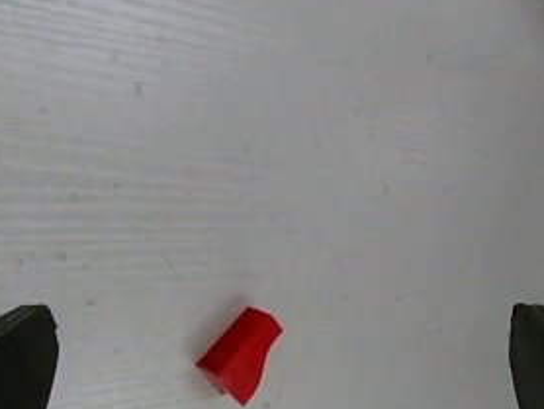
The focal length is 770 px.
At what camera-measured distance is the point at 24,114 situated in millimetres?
242

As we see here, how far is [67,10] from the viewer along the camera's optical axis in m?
0.25

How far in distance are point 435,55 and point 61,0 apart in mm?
174

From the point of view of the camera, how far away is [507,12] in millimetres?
375

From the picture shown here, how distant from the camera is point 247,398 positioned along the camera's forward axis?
0.29m

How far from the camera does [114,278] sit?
267 mm

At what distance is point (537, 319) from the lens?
132mm

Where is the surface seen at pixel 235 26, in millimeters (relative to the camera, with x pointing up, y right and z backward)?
(65, -13, -284)

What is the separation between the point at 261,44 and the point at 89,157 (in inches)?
3.14

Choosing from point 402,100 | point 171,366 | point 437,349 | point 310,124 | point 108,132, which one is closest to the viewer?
point 108,132

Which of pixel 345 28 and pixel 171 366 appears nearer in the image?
pixel 171 366

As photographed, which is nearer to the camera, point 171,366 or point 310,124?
point 171,366

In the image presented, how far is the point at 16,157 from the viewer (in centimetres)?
24.3

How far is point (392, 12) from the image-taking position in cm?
32.9

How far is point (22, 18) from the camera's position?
0.24m

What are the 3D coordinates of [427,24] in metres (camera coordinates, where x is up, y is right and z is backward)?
(0.080, 0.070, -0.343)

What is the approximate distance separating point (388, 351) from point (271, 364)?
0.223ft

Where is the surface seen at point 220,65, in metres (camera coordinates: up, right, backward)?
(0.050, -0.019, -0.282)

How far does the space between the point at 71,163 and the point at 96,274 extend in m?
0.04

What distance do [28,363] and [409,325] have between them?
0.25 metres

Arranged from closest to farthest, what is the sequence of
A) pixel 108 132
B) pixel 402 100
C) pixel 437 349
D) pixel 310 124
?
pixel 108 132, pixel 310 124, pixel 402 100, pixel 437 349

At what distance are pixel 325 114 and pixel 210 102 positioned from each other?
5.5 cm
